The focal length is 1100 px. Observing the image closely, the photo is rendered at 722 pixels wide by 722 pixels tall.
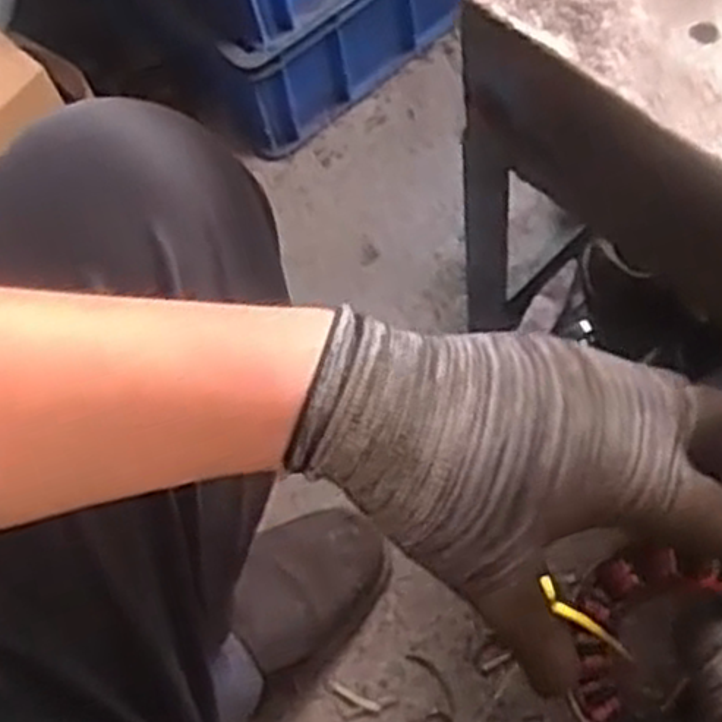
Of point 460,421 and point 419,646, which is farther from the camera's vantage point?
point 419,646

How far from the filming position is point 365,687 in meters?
0.861

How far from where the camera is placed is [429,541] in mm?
376

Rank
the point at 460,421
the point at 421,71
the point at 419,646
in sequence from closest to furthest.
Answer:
the point at 460,421
the point at 419,646
the point at 421,71

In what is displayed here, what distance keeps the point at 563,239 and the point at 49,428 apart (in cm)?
68.9

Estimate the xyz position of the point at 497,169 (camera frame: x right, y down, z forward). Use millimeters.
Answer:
(86, -120, 674)

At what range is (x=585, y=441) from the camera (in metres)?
0.368

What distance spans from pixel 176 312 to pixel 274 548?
1.615 feet

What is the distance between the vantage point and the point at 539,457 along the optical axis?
14.45 inches

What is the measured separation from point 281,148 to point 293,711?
521 millimetres

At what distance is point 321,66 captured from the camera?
1032 millimetres

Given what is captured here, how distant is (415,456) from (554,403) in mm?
52

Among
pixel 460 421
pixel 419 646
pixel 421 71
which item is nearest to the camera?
pixel 460 421

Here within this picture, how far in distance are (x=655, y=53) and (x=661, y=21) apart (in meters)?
0.022

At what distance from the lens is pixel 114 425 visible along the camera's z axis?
1.257 feet

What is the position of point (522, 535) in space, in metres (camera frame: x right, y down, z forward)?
(0.055, 0.059, 0.373)

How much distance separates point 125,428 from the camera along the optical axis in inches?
15.10

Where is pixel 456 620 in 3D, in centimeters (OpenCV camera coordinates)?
(7.7, 20.3, 87.2)

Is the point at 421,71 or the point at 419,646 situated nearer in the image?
the point at 419,646

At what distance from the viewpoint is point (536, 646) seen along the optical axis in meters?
0.396

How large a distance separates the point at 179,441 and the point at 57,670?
0.483 ft

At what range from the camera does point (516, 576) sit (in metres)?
0.381
